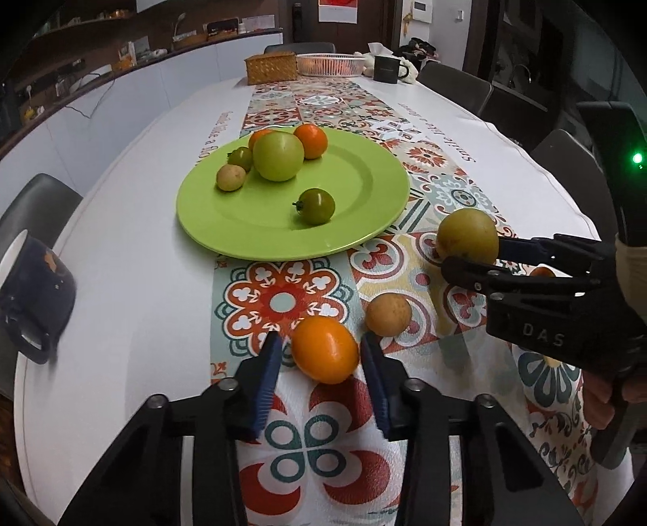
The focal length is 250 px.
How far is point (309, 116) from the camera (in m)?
0.357
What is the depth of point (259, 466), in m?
0.100
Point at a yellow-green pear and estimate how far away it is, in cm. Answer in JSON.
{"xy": [467, 237], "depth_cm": 14.1}
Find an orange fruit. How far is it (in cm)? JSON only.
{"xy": [326, 350], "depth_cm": 11.1}
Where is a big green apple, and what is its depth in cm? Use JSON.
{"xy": [278, 157], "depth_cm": 19.5}
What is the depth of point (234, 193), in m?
0.218
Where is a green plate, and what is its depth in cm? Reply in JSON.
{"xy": [364, 190], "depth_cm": 21.3}
